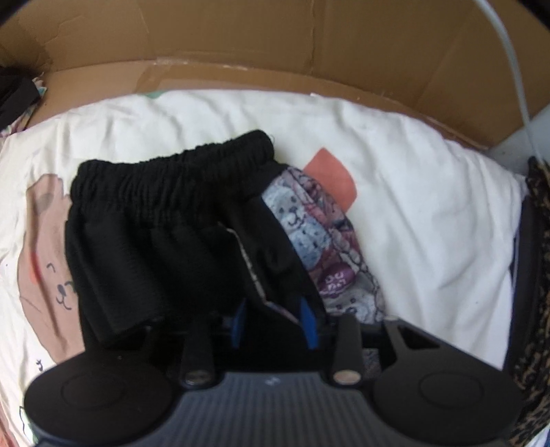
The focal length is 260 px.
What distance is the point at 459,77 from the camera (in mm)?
158

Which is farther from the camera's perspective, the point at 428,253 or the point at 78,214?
the point at 428,253

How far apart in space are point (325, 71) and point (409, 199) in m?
0.16

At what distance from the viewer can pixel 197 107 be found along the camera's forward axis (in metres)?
0.21

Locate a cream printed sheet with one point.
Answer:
[430,206]

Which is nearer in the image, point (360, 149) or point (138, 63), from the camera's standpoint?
point (360, 149)

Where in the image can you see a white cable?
[516,69]

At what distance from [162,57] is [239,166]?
0.802 ft

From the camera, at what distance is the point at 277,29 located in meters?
0.19

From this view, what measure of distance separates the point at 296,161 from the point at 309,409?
177 mm

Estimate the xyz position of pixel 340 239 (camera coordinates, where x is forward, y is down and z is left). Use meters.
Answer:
(0.156, -0.001, -0.042)

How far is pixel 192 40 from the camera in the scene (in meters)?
0.22

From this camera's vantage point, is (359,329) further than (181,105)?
No

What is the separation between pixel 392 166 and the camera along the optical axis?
0.19 metres

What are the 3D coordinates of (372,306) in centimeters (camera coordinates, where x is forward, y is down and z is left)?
(15.6, 4.4, -6.6)

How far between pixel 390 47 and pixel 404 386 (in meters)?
0.26

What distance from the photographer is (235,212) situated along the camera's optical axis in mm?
153

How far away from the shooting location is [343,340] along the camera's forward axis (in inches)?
2.91

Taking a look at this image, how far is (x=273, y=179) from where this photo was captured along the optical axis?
0.16 m
